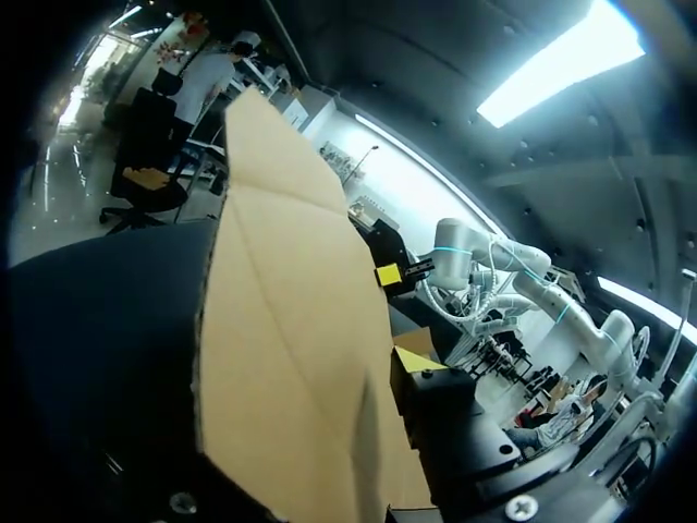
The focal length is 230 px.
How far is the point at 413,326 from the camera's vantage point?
0.736 m

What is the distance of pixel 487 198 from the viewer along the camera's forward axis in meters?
4.229

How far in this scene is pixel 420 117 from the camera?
385.7 centimetres

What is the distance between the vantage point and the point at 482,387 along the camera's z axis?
2932mm

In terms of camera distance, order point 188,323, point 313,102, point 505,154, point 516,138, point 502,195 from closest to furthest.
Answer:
point 188,323
point 516,138
point 505,154
point 313,102
point 502,195

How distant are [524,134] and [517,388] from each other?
579.5cm

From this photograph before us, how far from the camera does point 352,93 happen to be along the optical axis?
12.326ft

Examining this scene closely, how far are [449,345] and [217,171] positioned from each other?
3.497 metres

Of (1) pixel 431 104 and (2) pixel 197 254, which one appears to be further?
(1) pixel 431 104

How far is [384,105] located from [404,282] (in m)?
4.897

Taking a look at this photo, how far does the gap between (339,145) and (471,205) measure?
314.2 centimetres

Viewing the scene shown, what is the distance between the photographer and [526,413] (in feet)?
5.541

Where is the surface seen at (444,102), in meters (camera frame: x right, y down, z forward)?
(1.453, -2.818, 2.908)

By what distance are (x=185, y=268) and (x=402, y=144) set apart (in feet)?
15.471

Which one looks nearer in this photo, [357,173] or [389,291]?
[389,291]

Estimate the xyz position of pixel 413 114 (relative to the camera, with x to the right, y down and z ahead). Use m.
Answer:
(1.126, -3.198, 3.849)

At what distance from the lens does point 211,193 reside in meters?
2.590

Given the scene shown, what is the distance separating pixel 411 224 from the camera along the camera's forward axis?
476.0 centimetres

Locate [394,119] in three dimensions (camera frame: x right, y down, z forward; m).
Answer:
(0.733, -3.065, 3.898)

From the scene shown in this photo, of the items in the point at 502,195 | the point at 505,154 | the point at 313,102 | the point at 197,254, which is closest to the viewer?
the point at 197,254

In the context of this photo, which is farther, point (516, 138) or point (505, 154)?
point (505, 154)

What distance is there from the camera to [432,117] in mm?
3589

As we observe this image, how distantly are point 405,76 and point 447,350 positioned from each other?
408.2cm
